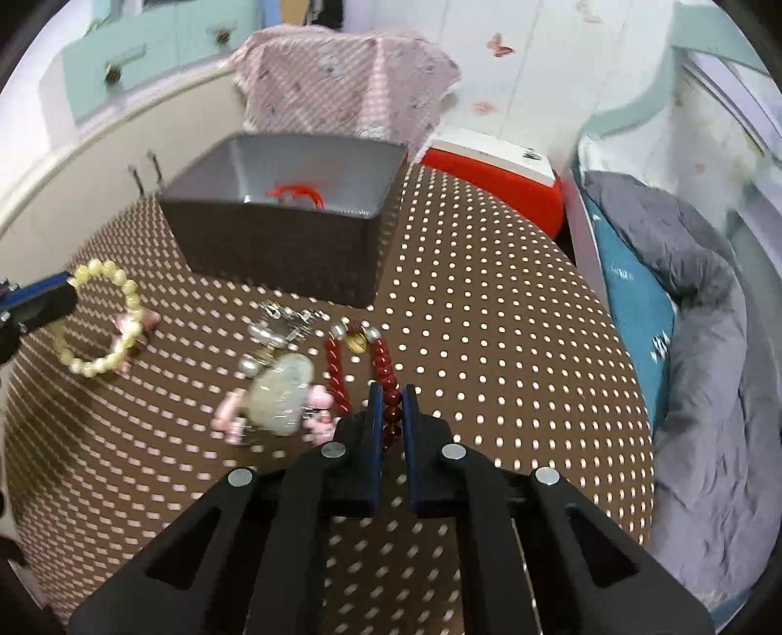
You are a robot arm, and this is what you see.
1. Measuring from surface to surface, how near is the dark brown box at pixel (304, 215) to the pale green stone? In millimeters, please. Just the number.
42
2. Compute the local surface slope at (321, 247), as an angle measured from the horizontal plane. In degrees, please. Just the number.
85
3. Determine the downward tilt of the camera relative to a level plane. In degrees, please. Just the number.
54
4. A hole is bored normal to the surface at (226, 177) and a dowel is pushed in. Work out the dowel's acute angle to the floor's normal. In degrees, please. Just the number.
89
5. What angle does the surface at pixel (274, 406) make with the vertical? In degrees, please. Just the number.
78
